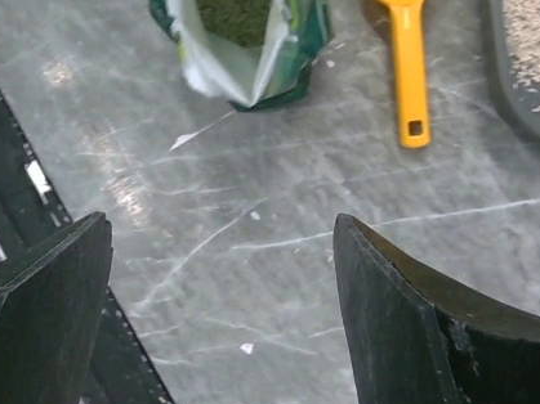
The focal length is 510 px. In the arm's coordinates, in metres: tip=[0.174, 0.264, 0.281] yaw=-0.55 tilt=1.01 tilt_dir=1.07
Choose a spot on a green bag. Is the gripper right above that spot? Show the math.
Green bag: at (297, 16)
Going straight down, the gripper lands at: (261, 228)
Offset right in the picture ≈ 0.026 m
Offset up in the picture ≈ 0.094 m
Picture right, in the arm's axes = (cos(yaw), sin(yaw)) = (cos(-0.55), sin(-0.55)) = (0.853, -0.523)
Picture up, in the arm's axes = (-sin(yaw), cos(yaw)) = (0.523, 0.853)
Move = offset right · picture right + offset up · picture up = 0.026 · (0.853, -0.523) + 0.094 · (0.523, 0.853) = (0.071, 0.067) m
Target = tip + move = (0.174, 0.264) + (0.071, 0.067) = (0.245, 0.331) m
Length of the move = √(0.071² + 0.067²) = 0.098 m
Lined up (within 0.02 m)? 0.098 ≥ 0.02, so no
